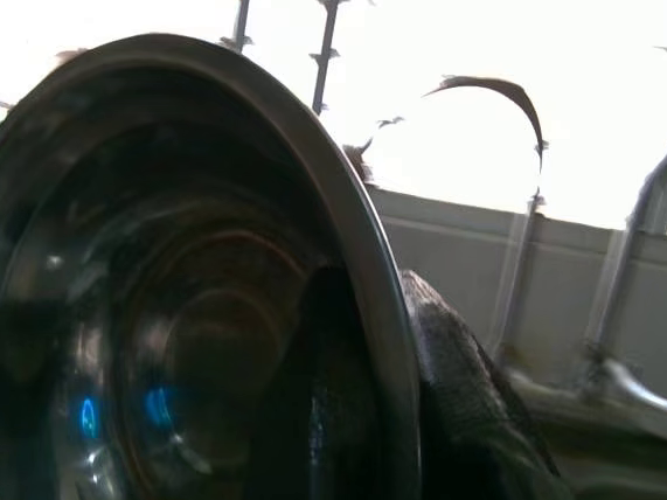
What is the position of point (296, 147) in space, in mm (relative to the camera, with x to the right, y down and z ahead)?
(-6, -15, 69)

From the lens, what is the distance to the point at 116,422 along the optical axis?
140 millimetres

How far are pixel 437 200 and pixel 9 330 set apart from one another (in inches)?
18.90

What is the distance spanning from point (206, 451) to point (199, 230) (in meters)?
0.06

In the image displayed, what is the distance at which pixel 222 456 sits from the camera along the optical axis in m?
0.13

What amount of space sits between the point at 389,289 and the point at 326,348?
12 mm

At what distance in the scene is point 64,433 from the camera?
0.14 m

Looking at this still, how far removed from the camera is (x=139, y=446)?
0.455ft

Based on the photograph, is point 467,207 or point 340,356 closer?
point 340,356

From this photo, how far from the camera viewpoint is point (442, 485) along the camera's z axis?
2.28 inches

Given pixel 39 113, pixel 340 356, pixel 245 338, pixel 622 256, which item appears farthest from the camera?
pixel 622 256

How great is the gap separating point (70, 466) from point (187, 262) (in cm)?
6.8

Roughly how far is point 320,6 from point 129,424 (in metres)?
0.55

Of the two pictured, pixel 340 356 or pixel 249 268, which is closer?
pixel 340 356

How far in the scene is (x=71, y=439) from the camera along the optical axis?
0.14 metres

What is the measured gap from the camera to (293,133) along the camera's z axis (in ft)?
0.23

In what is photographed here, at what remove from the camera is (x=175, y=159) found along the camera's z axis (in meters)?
0.12

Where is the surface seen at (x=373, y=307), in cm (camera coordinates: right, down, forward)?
(0.5, 0.8, 6.4)

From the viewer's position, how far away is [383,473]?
0.202ft

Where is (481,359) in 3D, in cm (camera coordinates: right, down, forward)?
(2.0, 1.5, 6.4)

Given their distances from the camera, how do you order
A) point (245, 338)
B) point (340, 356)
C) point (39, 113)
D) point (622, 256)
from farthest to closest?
point (622, 256)
point (245, 338)
point (39, 113)
point (340, 356)

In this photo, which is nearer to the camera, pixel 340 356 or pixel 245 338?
pixel 340 356

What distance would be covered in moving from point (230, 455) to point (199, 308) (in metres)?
0.04
